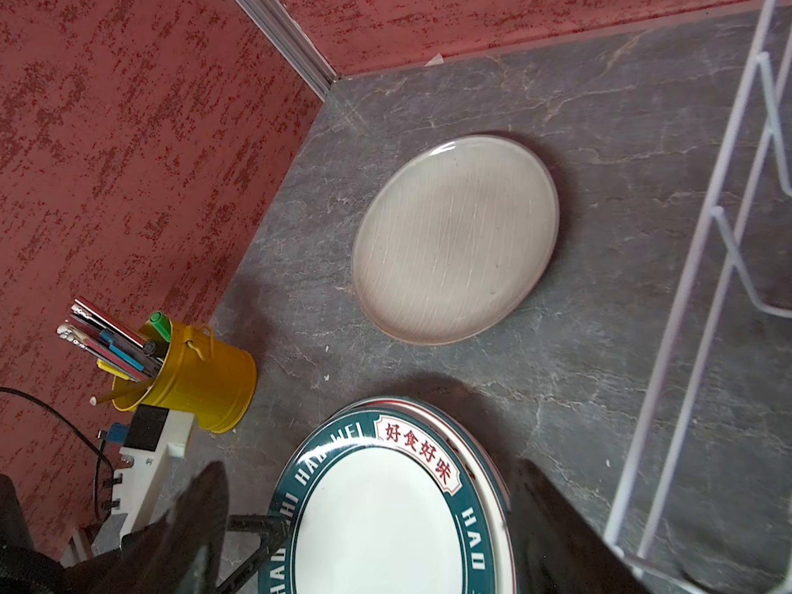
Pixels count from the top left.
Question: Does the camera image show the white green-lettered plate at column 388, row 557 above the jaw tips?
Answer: No.

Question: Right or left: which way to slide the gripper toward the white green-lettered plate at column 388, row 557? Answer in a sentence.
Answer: In the photo, the white green-lettered plate at column 388, row 557 is found to the right of the gripper.

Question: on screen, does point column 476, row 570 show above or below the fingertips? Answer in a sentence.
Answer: Point column 476, row 570 appears below the fingertips in the image.

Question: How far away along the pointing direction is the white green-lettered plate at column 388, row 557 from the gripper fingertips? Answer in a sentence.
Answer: The approach depth from the fingertips to the white green-lettered plate at column 388, row 557 is about 115 mm.

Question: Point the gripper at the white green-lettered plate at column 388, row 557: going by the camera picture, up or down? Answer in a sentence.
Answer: From the wrist cam's viewpoint, getting the tool on the white green-lettered plate at column 388, row 557 means going down.

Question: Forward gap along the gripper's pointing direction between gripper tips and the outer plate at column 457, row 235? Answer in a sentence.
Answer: Along the tool axis, the outer plate at column 457, row 235 sits beyond the tool tip by 297 mm.

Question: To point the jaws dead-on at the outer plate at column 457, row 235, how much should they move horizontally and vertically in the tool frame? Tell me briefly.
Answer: The gripper should go 87 mm right and 72 mm down.

